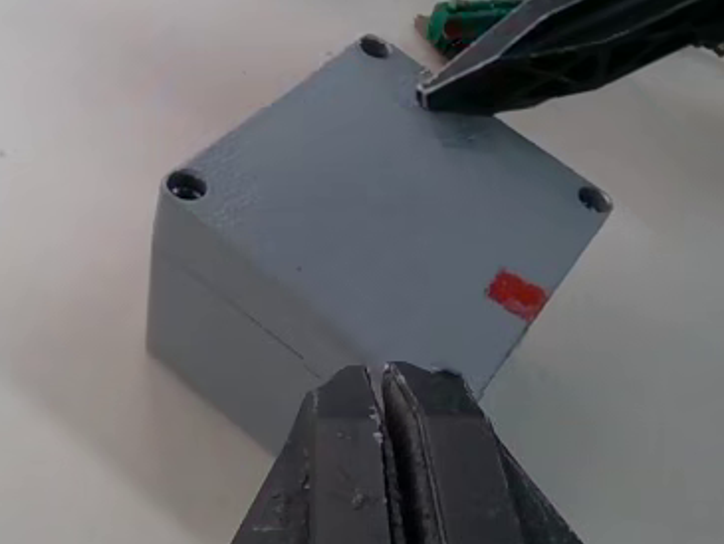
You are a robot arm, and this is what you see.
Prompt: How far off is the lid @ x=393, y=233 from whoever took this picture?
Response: It's 155 mm away.

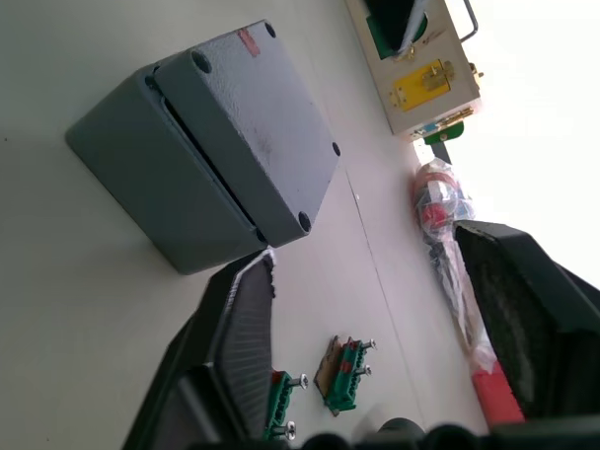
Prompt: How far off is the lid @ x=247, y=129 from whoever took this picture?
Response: It's 120 mm away.

